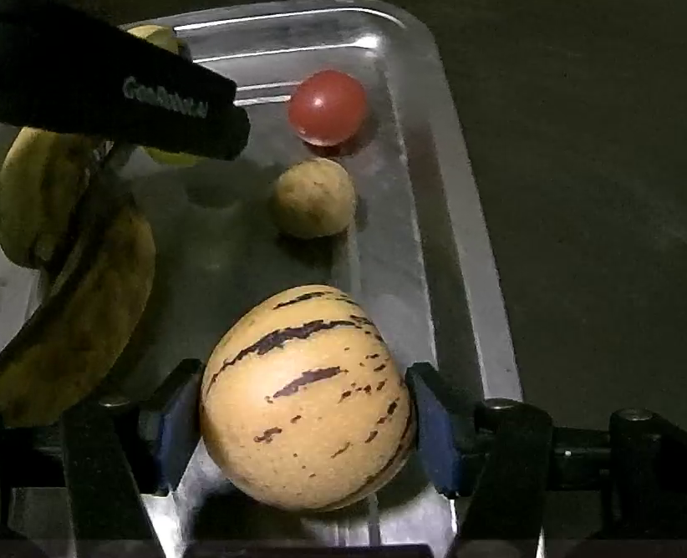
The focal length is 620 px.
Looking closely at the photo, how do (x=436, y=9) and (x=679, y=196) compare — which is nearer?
(x=679, y=196)

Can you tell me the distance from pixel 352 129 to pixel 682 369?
15.1cm

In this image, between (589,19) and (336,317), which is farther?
(589,19)

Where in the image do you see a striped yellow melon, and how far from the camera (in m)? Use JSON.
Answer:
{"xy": [307, 399], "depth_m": 0.119}

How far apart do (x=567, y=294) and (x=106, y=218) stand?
0.521 feet

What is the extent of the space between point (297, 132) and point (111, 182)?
81 mm

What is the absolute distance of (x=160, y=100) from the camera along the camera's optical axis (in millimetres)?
118

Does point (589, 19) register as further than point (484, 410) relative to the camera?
Yes

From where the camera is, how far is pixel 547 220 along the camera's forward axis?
22.8 cm

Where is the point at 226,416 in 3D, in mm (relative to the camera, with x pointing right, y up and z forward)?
(-23, -28, 122)

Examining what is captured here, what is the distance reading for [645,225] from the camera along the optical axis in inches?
8.81

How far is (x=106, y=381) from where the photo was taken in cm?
19.9

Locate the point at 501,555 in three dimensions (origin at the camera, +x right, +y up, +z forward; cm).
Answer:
(1.6, -2.8, 5.8)

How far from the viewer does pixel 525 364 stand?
19.8cm

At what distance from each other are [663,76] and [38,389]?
30.0cm

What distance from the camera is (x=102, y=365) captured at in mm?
184

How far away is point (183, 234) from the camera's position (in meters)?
0.231

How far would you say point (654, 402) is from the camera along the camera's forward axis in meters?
0.188
